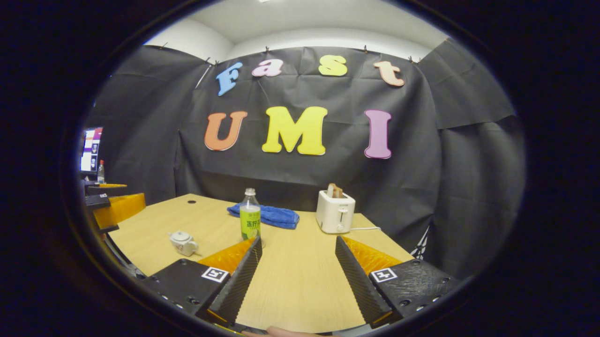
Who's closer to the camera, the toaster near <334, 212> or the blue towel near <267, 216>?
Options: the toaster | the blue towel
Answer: the toaster
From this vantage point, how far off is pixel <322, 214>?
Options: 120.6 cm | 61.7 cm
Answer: 61.7 cm
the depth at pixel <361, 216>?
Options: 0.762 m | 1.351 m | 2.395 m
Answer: 0.762 m
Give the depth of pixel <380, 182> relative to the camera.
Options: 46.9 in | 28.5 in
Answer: 28.5 in
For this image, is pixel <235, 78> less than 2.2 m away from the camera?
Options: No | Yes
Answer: Yes
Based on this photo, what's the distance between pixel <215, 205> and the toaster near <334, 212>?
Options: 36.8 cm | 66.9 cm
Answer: 66.9 cm
